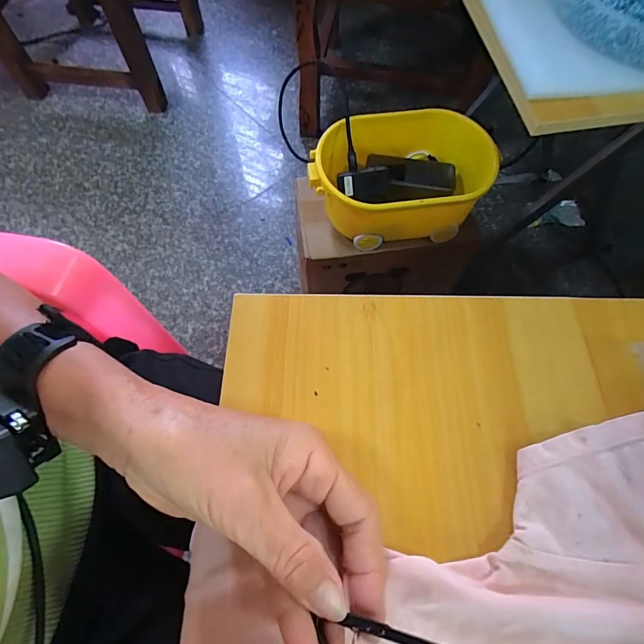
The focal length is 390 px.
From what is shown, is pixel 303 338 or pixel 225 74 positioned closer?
pixel 303 338

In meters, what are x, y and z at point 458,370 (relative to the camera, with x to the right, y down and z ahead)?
(0.083, 0.029, 0.236)

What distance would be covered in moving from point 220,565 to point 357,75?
1162 millimetres

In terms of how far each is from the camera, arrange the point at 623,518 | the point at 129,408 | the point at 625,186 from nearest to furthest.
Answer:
the point at 129,408 < the point at 623,518 < the point at 625,186

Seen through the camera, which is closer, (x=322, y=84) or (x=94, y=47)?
(x=322, y=84)

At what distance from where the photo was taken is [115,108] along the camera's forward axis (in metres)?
1.110

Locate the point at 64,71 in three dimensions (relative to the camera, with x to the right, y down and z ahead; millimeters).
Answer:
(-698, -678, 1053)

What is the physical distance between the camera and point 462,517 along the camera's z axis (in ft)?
0.677

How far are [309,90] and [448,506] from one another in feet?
3.063

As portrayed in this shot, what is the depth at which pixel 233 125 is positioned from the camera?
106.5 centimetres

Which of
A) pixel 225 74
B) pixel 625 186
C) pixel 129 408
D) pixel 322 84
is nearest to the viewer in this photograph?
pixel 129 408

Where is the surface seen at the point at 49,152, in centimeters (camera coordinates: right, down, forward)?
(-71.3, -44.4, 101.8)

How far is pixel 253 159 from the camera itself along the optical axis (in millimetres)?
1055

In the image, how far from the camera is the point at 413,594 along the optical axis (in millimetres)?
187

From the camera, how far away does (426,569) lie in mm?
188

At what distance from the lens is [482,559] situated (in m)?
0.197

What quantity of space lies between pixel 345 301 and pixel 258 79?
1.176m

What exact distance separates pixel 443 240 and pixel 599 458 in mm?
405

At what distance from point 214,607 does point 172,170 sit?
1.036 m

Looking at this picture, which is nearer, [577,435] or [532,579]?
[532,579]

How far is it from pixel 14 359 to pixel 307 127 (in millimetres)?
994

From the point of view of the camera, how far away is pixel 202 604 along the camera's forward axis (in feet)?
0.626

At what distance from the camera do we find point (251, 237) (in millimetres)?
922
